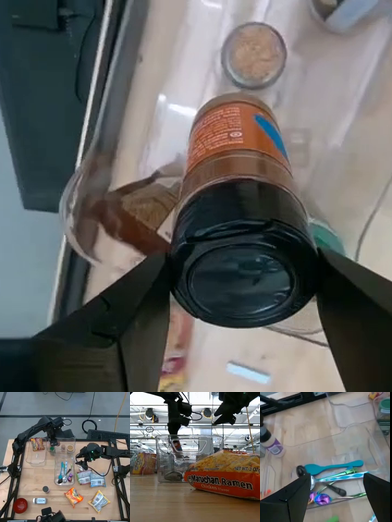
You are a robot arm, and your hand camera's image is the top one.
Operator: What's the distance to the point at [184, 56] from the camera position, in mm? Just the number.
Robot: 258
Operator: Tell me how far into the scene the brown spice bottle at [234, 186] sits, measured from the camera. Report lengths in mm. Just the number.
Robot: 98
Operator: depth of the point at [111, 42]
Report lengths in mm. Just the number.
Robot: 255
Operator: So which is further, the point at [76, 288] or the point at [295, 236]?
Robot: point at [76, 288]
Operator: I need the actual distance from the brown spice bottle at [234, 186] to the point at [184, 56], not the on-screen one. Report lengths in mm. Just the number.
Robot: 189
